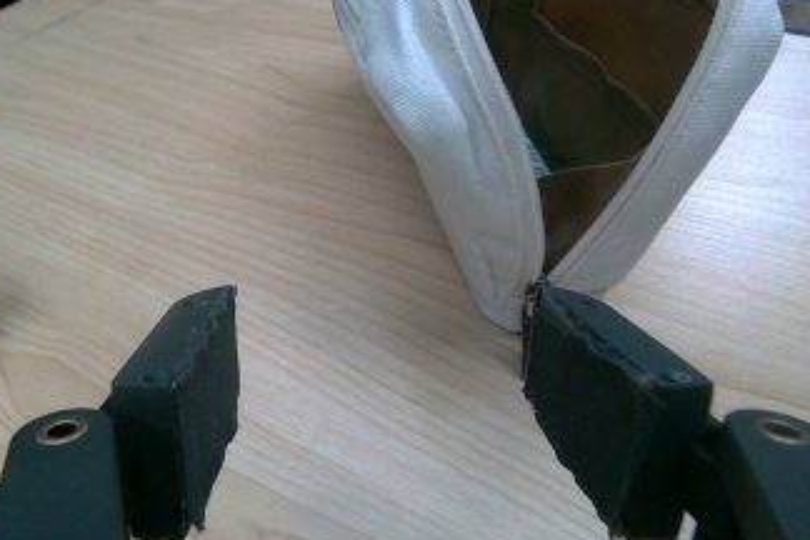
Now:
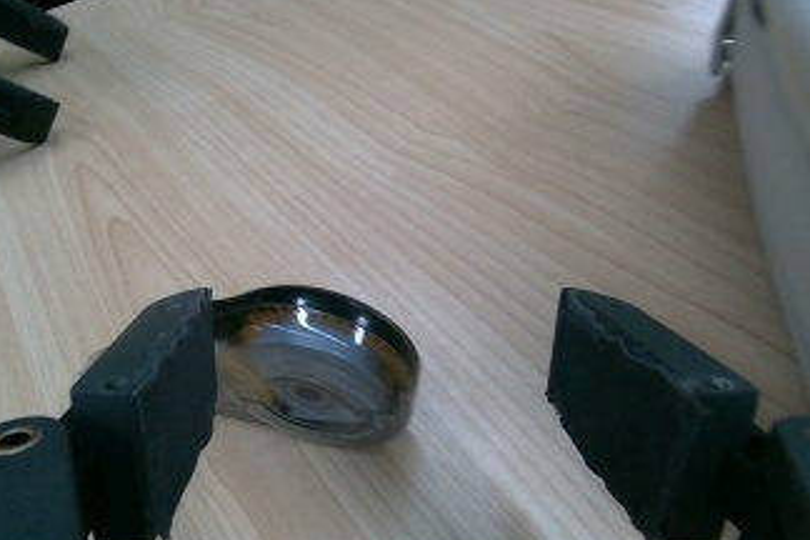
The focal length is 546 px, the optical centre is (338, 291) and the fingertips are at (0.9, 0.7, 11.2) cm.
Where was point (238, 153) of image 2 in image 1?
[27, 216]
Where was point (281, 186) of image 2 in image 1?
[74, 233]
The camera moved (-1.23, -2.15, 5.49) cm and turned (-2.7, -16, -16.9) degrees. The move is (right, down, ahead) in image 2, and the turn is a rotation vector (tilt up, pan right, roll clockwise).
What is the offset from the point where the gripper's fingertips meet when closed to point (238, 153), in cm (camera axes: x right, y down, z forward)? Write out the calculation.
Match in image 1: (27, 216)
Lens distortion: small, but the shift is too small to rely on once the turn is undone
Depth by eye ≈ 23.5 cm
Right of the camera = (x − centre x) × depth ÷ focal length = (238 − 338) × 23.5 ÷ 546 = -4.3 cm
Down from the camera = (y − centre y) × depth ÷ focal length = (153 − 291) × 23.5 ÷ 546 = -5.9 cm
Offset = (right, down, depth) − fingertips = (-4.3, -5.9, 23.5) − (0.9, 0.7, 11.2) = (-5.2, -6.6, 12.3) cm
If I closed now, would that point be between the fingertips? no
